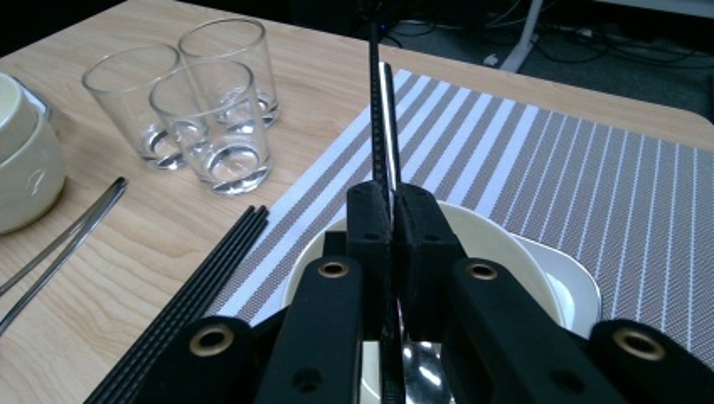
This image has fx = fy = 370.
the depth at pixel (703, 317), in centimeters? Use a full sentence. Along the camera's viewing axis, pixel (703, 317) is 21.5 cm out.
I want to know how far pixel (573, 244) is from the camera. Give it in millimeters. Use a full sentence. Along the camera's viewing axis, pixel (573, 244) is 252 mm out.
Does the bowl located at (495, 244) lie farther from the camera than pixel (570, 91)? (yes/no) No
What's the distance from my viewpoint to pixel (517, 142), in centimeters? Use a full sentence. Pixel (517, 142) sits 32.2 cm from the camera.
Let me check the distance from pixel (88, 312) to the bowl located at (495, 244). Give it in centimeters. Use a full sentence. The distance separating pixel (88, 312) and the bowl located at (495, 244) is roughly 26.0 cm.
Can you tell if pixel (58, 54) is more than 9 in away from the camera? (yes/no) Yes
